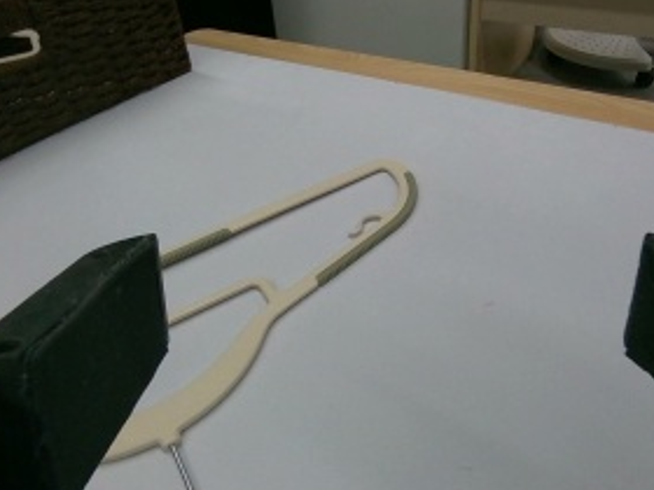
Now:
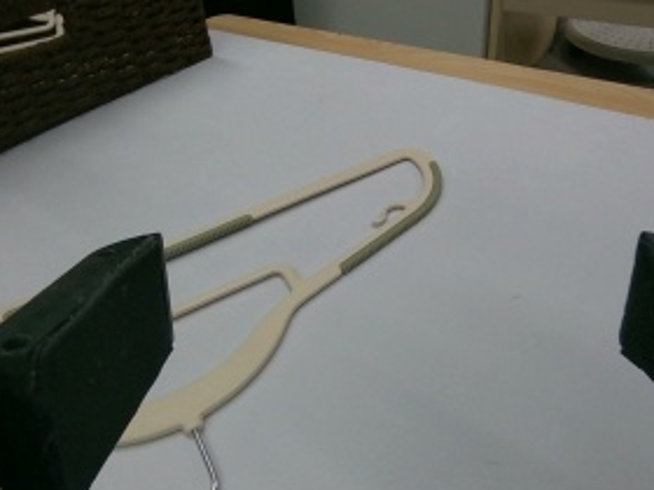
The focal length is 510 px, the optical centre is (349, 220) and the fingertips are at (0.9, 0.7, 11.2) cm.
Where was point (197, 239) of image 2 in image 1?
[176, 253]
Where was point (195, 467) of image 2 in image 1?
[172, 482]
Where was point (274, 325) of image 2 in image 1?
[252, 338]
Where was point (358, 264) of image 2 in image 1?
[335, 275]
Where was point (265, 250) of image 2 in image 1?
[242, 264]
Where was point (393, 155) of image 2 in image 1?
[369, 166]
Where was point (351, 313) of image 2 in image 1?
[328, 324]
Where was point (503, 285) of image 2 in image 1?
[479, 293]
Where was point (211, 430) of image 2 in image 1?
[189, 444]
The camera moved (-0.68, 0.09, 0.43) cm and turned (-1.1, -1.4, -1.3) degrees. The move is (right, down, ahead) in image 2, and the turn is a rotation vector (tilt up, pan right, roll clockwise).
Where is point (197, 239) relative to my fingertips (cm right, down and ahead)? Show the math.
Same point in image 1: (176, 253)
Lens distortion: small
Without the rotation = (176, 253) rotated by (1.1, 1.4, 1.3) degrees = (189, 239)
Disparity in x = 189 - 197 = -8 px, too small to triangulate
Estimated depth ≈ 31.4 cm
Right of the camera = (x - centre x) × depth / focal length = (197 - 349) × 31.4 / 510 = -9.4 cm
Down from the camera = (y - centre y) × depth / focal length = (239 - 220) × 31.4 / 510 = 1.2 cm
From the fingertips = (right, down, depth) - fingertips = (-9.4, 1.2, 31.4) - (0.9, 0.7, 11.2) = (-10.3, 0.5, 20.2) cm
Would the fingertips close on that exact spot? no
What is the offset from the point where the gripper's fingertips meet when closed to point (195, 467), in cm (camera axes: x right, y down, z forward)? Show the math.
Same point in image 1: (172, 482)
Lens distortion: small
Without the rotation = (172, 482) rotated by (1.1, 1.4, 1.3) degrees = (182, 464)
Disparity in x = 182 - 195 = -13 px
Pixels from centre = 182 - 349 = -167 px
Depth = (focal length × move right - pixels from centre × move ahead) / disparity = (510 × (-0.68) - (-167) × 0.43) / (-13) = (-346.8 - (-71.81)) / (-13) = -274.99 / (-13) = 21.2 cm
Right of the camera ≈ -6.5 cm
Down from the camera ≈ 10.4 cm
From the fingertips = (right, down, depth) - fingertips = (-6.5, 10.4, 21.2) - (0.9, 0.7, 11.2) = (-7.4, 9.7, 10.0) cm
Would the fingertips close on that exact spot? no
